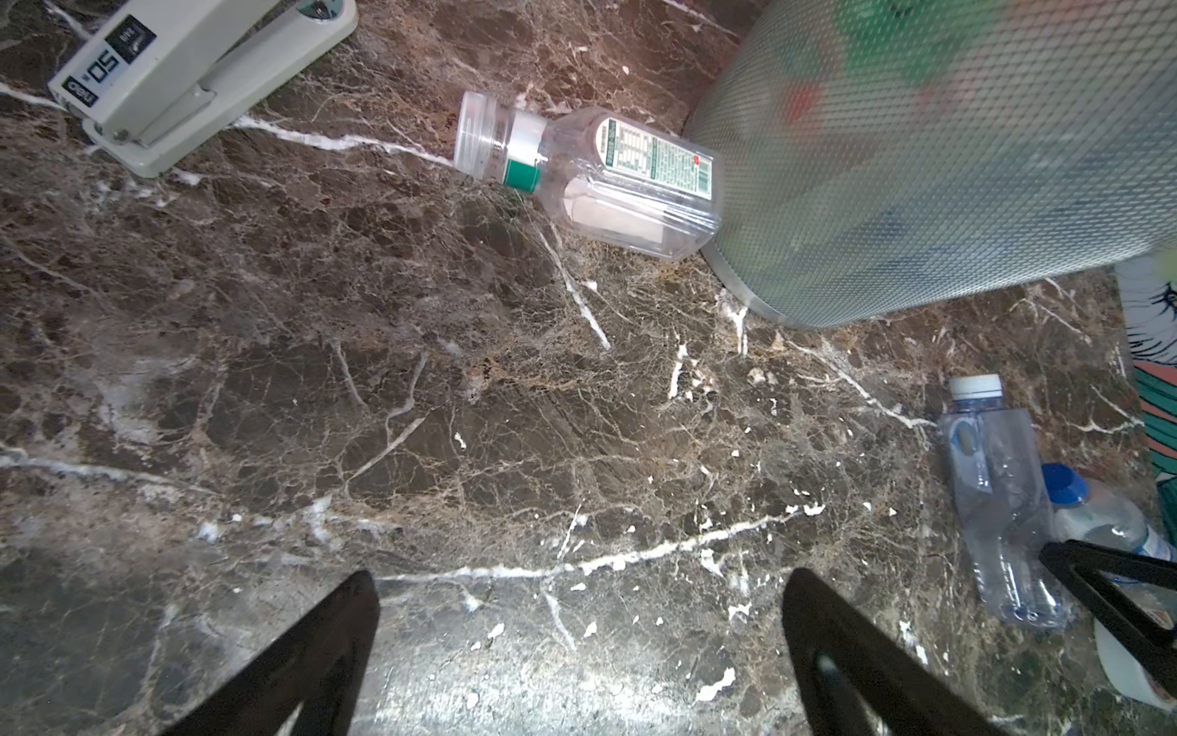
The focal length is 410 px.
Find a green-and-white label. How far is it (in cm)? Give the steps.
Location: (635, 154)
Endpoints: (595, 137), (711, 184)
Apparent span = √((711 - 595)² + (184 - 137)²) = 125 px
Real span ≈ 7.7 cm
Distance = focal length · real span / apparent span = 410 · 7.7 / 125 = 25.3 cm
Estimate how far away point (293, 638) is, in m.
0.072
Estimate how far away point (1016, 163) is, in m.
0.171
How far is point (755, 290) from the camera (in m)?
0.302
